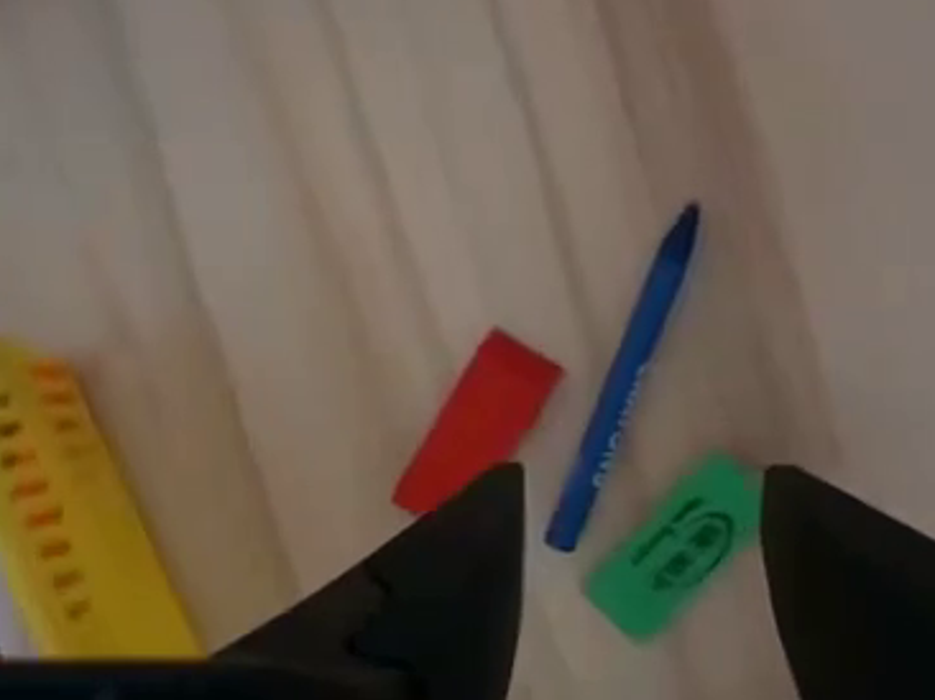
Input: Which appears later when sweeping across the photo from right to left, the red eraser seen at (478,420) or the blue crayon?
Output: the red eraser
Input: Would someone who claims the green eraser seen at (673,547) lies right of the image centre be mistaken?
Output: no
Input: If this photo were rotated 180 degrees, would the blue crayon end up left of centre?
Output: yes
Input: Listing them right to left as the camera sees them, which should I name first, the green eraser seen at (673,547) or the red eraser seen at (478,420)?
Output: the green eraser
